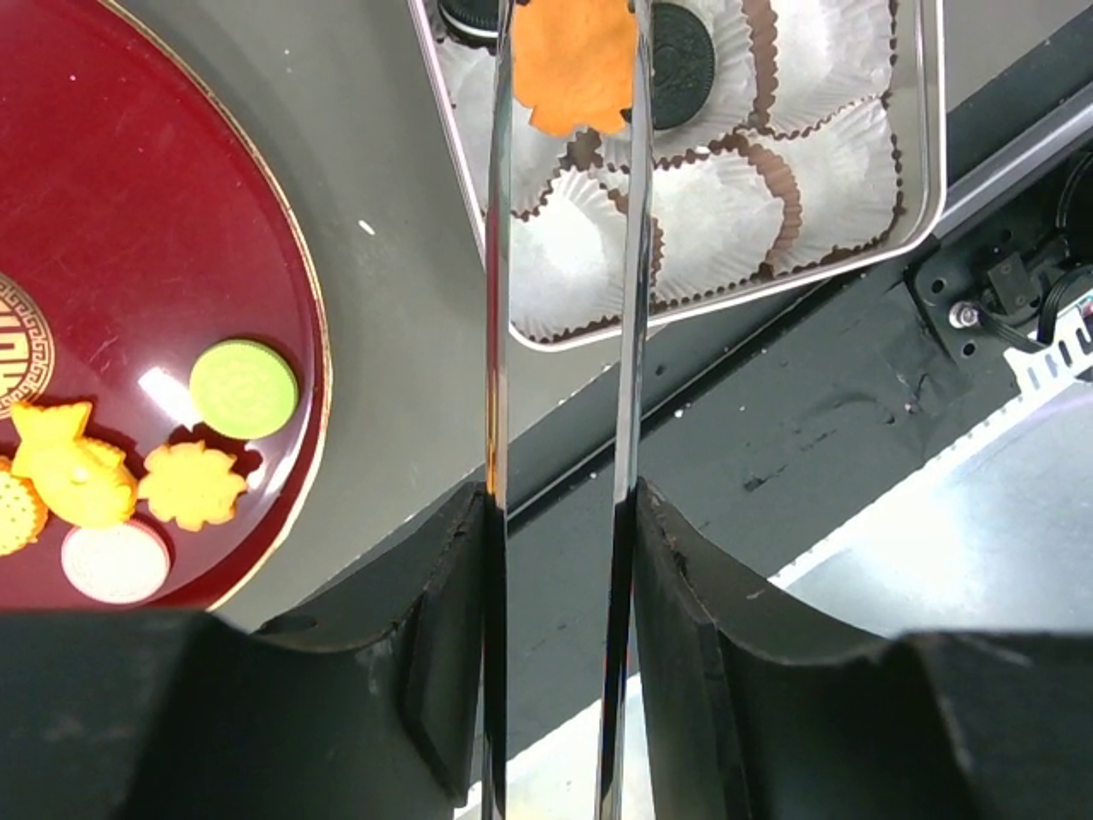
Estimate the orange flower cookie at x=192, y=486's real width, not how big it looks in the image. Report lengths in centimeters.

Just about 3.9 centimeters.

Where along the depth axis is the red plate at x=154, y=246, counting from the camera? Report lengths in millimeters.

I'd say 271 millimeters.

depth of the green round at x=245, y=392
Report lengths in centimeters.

It's about 28.7 centimeters away.

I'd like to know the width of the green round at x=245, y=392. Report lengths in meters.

0.043 meters wide.

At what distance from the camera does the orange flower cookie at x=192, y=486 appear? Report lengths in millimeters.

Depth: 291 millimeters.

